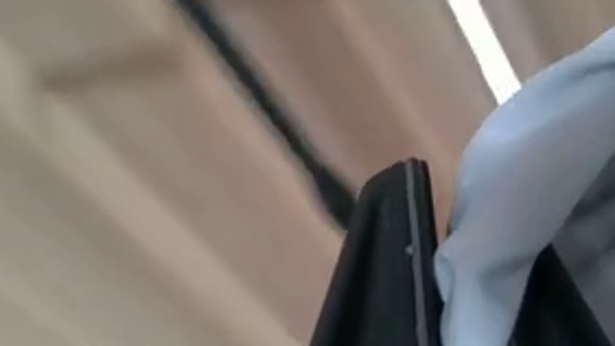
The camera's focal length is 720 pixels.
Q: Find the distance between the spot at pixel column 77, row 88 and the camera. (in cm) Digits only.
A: 71.7
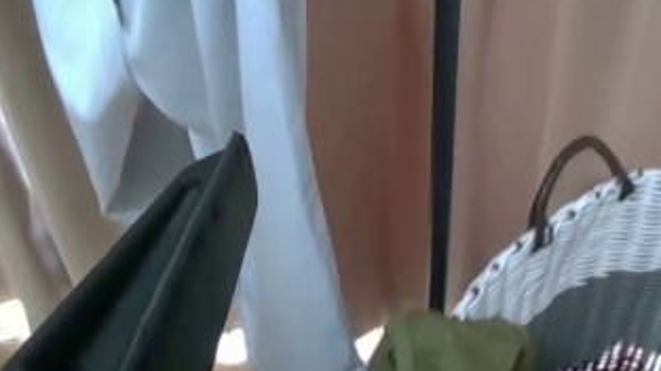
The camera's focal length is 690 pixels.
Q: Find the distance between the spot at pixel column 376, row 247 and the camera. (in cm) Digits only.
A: 99.4
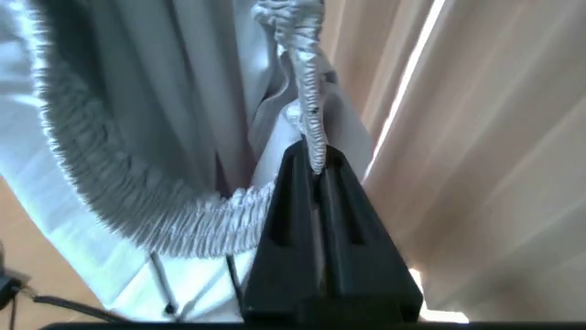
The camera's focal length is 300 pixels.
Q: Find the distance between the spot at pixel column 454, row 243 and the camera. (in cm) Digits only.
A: 83.5
